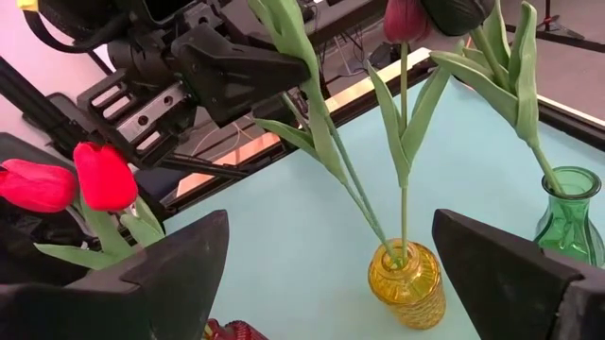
Question: If the green vase at [569, 212] stays put and the yellow vase at [406, 281] is nudged so they separate, which way is the yellow vase at [406, 281] nudged, right or left, as the camera sees it?
Answer: left

Question: Is the gripper's left side, from the camera's view, the side facing the yellow vase at [406, 281]?
Answer: no

Question: Suppose the picture is shown in a mirror. Does the green vase at [569, 212] then appear on the left?
Answer: yes

